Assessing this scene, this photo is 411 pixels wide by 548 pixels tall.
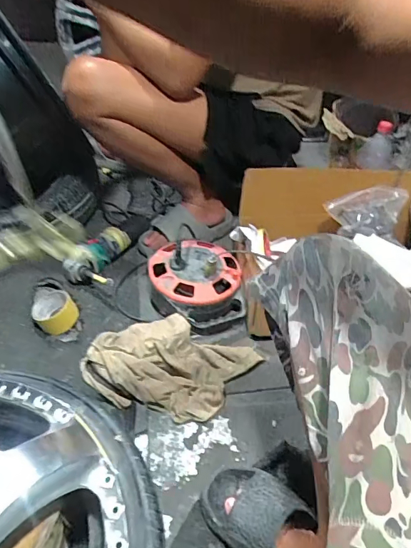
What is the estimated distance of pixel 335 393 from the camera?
403 mm

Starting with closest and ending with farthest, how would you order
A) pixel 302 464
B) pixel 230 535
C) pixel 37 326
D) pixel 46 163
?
pixel 230 535 → pixel 302 464 → pixel 37 326 → pixel 46 163

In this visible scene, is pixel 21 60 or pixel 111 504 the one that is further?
pixel 21 60

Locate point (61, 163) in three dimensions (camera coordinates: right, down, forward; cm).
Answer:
(-37.0, -28.4, 108.7)

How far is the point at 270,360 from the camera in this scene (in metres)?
0.87

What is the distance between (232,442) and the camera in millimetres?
735

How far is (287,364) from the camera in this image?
0.63 m

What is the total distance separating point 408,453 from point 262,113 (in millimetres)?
727

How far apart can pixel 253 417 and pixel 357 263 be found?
0.42m

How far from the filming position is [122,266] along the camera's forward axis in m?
1.06

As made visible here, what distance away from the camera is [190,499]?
672 mm

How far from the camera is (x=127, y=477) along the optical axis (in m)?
0.53

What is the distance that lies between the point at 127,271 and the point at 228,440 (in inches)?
19.74

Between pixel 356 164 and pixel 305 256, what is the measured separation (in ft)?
2.60

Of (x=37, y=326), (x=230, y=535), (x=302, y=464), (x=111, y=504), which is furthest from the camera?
(x=37, y=326)

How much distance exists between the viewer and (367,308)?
435mm

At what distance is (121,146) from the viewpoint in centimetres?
92.5

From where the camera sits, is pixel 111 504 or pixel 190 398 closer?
pixel 111 504

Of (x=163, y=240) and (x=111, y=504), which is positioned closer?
(x=111, y=504)

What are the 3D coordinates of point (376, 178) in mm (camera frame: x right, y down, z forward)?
(376, -210, 933)

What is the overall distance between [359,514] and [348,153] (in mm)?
1073

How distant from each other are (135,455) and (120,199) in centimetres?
84.5

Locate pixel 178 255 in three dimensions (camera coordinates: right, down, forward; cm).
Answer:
(-5.8, -4.1, 92.0)
